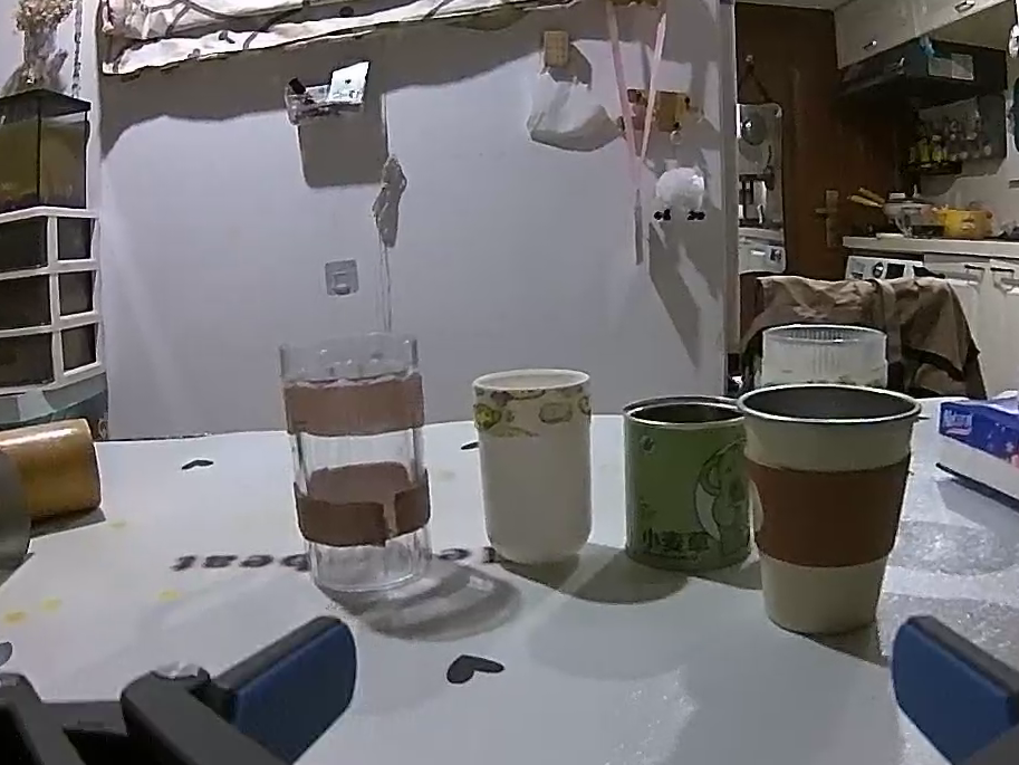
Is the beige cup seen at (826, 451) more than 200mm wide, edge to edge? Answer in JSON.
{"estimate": false}
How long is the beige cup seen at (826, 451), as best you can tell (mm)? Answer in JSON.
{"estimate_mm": 118}
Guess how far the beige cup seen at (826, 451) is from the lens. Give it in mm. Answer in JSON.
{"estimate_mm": 338}
